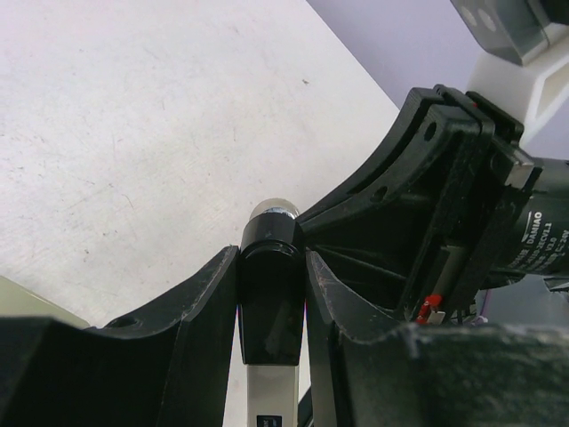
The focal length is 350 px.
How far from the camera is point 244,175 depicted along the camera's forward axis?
0.47 metres

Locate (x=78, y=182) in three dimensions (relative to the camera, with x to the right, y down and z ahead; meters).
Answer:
(-0.212, -0.036, 0.360)

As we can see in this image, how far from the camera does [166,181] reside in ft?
1.34

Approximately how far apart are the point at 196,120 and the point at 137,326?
0.43 meters

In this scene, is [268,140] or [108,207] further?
[268,140]

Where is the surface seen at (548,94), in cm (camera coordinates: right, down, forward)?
(9.2, -4.2, 11.9)

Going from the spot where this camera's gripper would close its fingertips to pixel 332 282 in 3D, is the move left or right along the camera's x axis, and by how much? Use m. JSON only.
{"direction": "right", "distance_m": 0.021}

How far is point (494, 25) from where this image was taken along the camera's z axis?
0.12m

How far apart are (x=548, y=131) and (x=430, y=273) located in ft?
2.16

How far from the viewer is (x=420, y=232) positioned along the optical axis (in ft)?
0.51

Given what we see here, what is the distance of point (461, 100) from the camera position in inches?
5.75

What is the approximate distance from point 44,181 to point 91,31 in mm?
221

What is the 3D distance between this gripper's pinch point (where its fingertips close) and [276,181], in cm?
34.5

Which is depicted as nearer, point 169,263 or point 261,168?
point 169,263

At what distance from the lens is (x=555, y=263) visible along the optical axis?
15.3 cm

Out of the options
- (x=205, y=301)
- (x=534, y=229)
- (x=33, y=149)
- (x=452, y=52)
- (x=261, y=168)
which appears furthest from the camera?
(x=452, y=52)

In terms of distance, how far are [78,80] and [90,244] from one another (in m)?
0.20

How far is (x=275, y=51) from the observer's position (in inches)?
23.64

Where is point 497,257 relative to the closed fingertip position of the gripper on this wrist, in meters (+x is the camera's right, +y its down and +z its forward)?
(0.099, 0.000, 0.002)

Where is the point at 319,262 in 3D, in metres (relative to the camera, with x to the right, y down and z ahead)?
(0.014, 0.017, 0.130)

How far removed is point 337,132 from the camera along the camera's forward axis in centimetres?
59.4

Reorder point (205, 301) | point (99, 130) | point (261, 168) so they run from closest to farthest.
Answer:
1. point (205, 301)
2. point (99, 130)
3. point (261, 168)

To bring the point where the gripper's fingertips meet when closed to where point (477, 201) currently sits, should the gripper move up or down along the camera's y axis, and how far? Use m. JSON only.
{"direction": "up", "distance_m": 0.023}

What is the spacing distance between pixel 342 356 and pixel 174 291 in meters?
0.07

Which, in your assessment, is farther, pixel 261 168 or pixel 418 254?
pixel 261 168

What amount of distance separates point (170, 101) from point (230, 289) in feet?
1.37

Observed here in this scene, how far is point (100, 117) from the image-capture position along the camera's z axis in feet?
1.31
